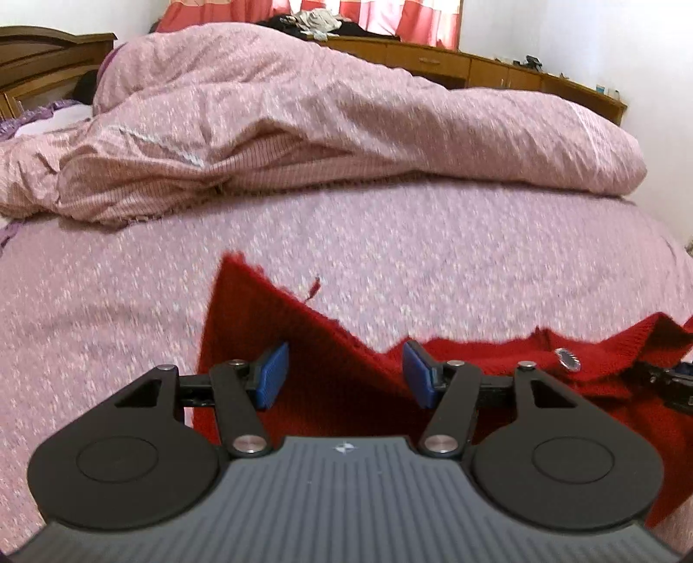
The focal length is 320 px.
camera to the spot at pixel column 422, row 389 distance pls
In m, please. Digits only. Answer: 0.102
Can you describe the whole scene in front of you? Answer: I'm looking across a bed with a pink patterned cover and a bunched-up pink quilt lying along its far side. A red knitted item is on the bed just beyond my gripper. Behind the bed are a wooden headboard, a long wooden cabinet with things on top, and a red and white curtain.
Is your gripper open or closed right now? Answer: My gripper is open.
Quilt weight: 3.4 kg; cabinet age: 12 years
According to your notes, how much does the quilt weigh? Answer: 3.4 kg
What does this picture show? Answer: It shows a red knitted item lying on a pink patterned bed in a bedroom, with my gripper in the foreground.
